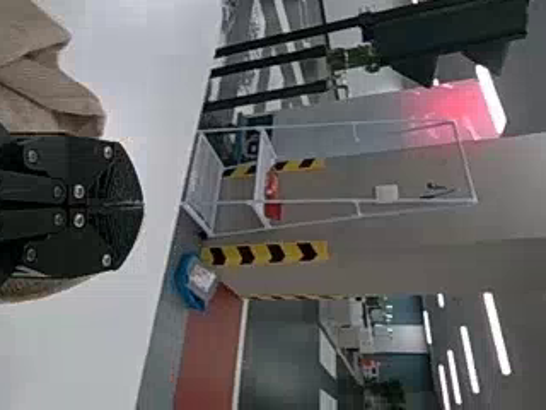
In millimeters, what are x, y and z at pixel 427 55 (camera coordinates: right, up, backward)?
(796, 772, -1909)

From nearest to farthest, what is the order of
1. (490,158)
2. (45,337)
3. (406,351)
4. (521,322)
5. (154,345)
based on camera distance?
(45,337) < (154,345) < (490,158) < (521,322) < (406,351)

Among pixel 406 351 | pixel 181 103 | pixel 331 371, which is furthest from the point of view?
pixel 406 351

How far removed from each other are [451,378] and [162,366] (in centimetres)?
929.4

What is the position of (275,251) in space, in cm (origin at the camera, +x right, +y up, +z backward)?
(1.3, -27.9, -221.1)

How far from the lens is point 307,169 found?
8.048ft

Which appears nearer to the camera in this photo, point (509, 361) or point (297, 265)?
point (297, 265)

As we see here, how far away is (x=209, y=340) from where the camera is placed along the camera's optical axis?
235.8cm

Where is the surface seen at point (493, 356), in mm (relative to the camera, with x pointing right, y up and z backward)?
(3401, -2328, -5714)

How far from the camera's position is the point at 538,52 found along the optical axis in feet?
11.54

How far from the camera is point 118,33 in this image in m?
0.47

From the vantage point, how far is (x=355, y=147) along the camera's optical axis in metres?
2.44

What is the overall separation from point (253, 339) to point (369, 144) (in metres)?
1.86

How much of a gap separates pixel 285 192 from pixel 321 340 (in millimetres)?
4614

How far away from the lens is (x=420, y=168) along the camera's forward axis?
2224 millimetres

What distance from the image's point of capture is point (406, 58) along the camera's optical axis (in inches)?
75.45

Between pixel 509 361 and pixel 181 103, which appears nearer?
pixel 181 103

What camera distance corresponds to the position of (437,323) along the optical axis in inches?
406.87

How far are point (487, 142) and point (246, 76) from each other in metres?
2.07

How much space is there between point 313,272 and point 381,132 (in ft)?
3.29

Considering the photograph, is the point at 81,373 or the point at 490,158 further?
the point at 490,158

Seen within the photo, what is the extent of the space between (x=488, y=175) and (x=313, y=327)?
13.931 ft

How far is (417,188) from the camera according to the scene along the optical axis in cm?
215.7
